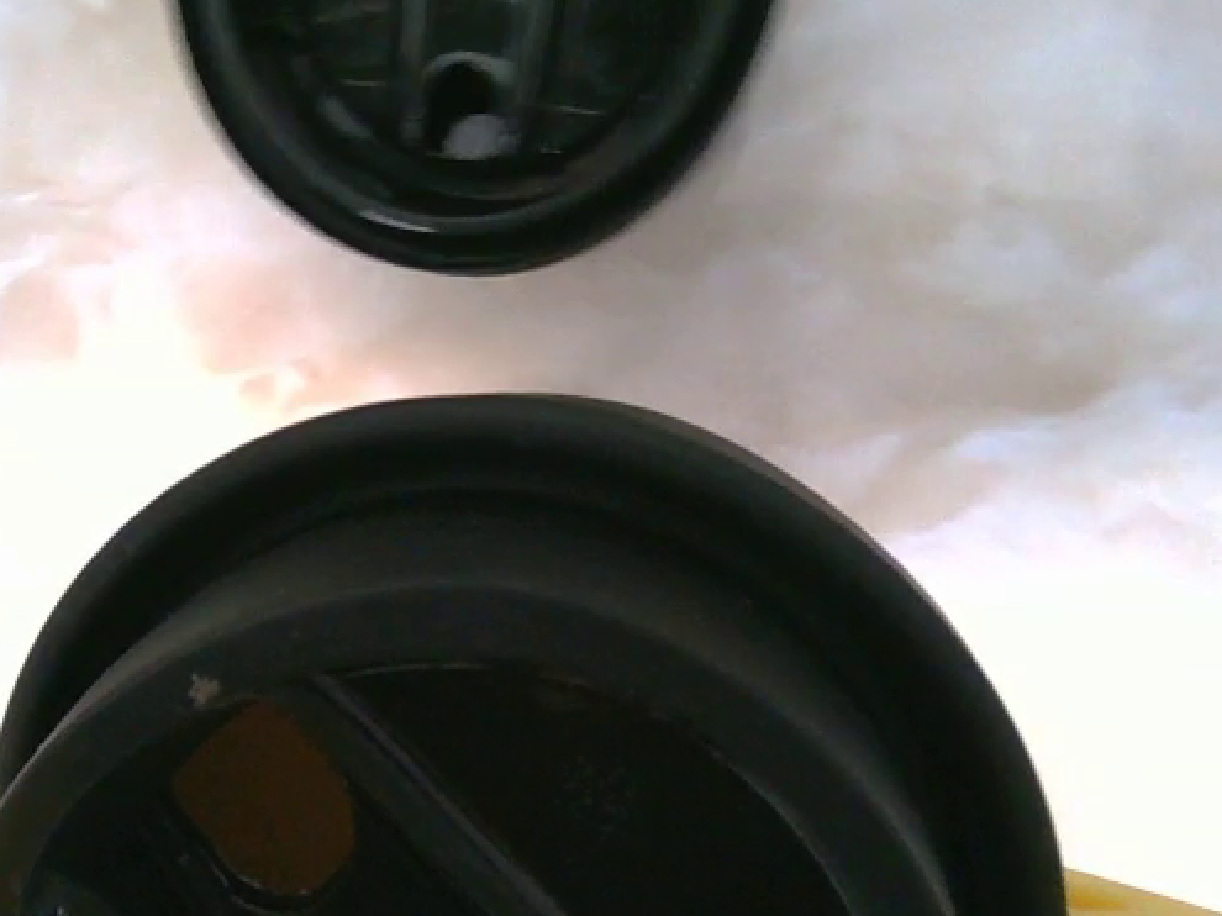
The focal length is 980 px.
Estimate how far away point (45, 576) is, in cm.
20.5
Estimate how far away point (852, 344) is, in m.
0.166
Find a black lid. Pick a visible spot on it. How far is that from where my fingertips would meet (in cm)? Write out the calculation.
Where the fingertips would meet: at (478, 903), depth ~ 9.3 cm
Black lid: at (467, 104), depth ~ 15.3 cm
Forward = object depth - fingertip depth = 15.3 - 9.3 = 6.0 cm
Right of the fingertips ~ -0.1 cm
Down from the fingertips ~ -10.4 cm
Straight-line distance = sqrt(forward**2 + right**2 + down**2) = sqrt(6.0**2 + (-0.1)**2 + (-10.4)**2) = 12.0 cm
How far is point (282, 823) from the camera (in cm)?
7.7
